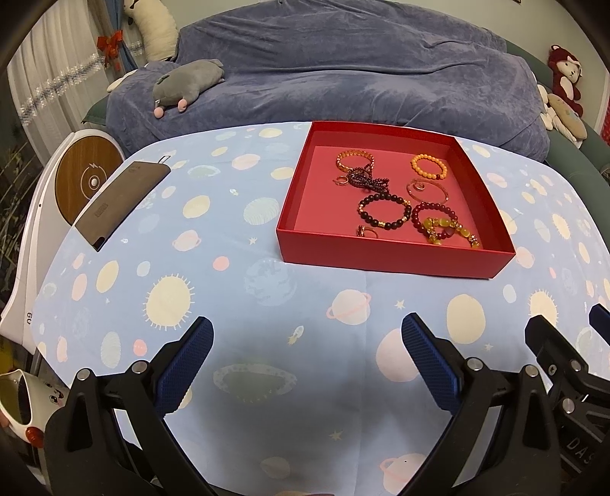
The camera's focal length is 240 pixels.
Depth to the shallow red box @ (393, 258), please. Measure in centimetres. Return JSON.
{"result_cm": 20.2}
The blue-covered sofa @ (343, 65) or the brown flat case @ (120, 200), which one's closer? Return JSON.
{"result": "brown flat case"}
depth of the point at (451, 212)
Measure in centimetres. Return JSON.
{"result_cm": 25.8}
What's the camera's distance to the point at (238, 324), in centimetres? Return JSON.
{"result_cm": 20.6}
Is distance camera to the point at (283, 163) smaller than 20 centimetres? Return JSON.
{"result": false}
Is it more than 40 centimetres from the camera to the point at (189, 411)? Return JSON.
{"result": false}
